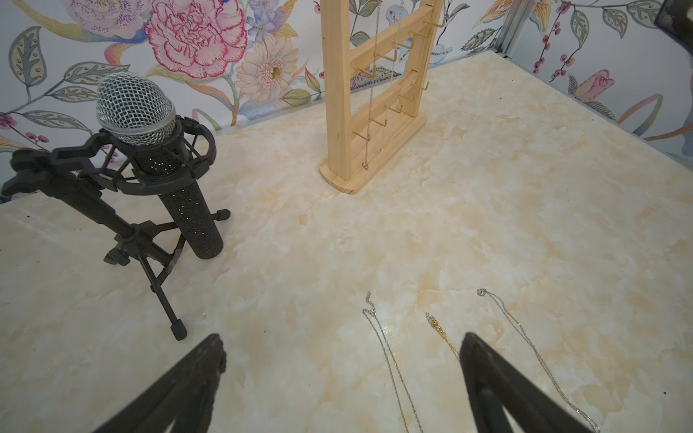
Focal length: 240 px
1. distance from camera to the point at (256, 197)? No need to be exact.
The depth of the point at (256, 197) is 0.41 m.
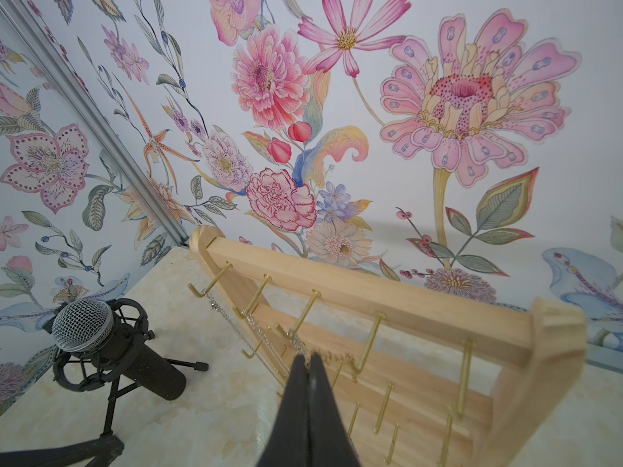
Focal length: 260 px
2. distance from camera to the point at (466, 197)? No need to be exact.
The depth of the point at (466, 197) is 0.29 m.
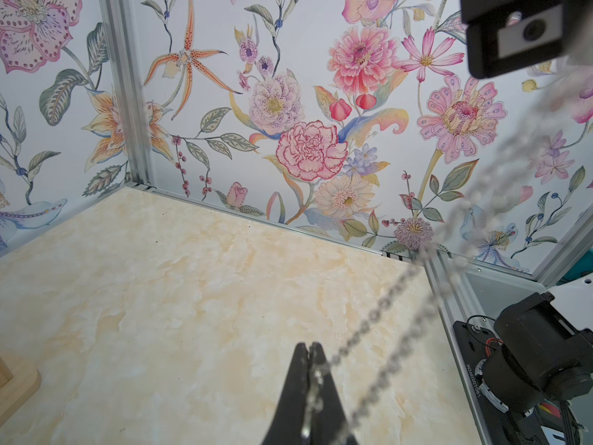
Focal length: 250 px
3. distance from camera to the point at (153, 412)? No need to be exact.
The depth of the point at (153, 412) is 0.28 m.
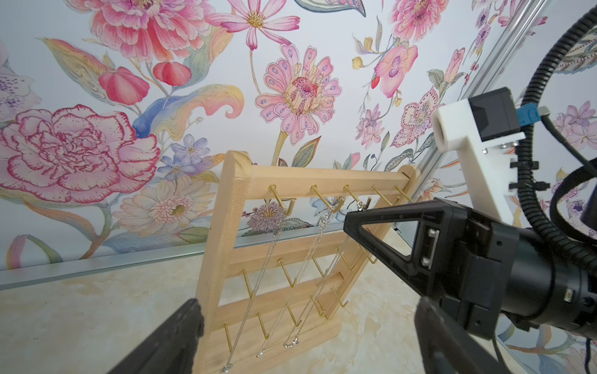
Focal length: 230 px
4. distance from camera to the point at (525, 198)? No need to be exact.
The depth of the point at (525, 198) is 0.15 m.
